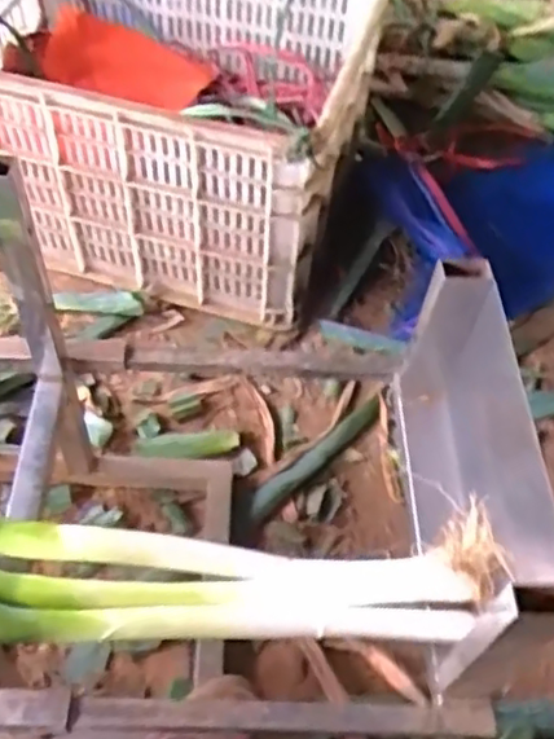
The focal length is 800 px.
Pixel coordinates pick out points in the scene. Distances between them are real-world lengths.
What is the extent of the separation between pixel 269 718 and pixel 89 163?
2.046 feet

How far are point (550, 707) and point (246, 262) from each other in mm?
552

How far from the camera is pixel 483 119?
119.0cm

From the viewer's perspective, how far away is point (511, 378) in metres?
0.677

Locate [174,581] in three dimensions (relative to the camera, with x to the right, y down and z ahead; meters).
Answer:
(-0.080, 0.166, 0.623)

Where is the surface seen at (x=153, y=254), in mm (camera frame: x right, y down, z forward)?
(-149, -139, 958)

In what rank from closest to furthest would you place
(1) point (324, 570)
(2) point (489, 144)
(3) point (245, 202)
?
(1) point (324, 570), (3) point (245, 202), (2) point (489, 144)

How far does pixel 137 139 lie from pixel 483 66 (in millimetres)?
565

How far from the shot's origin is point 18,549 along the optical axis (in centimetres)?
60.4

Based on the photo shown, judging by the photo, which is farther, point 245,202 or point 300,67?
point 300,67

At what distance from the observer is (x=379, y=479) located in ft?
2.914

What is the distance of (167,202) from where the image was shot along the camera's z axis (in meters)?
0.879

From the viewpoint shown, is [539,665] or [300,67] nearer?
[539,665]

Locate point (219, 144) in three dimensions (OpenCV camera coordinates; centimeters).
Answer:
(-5.8, -22.5, 79.7)

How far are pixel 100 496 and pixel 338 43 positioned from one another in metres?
0.631

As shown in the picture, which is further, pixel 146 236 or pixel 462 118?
pixel 462 118

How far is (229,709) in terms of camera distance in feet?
1.885

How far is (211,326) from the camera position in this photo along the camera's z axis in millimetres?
1009

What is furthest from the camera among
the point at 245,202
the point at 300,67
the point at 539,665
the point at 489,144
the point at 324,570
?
the point at 489,144

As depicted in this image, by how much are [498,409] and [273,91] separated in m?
0.584

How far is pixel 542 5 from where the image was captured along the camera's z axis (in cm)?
115.2

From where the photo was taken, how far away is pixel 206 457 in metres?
0.895

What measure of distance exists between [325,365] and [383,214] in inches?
13.55
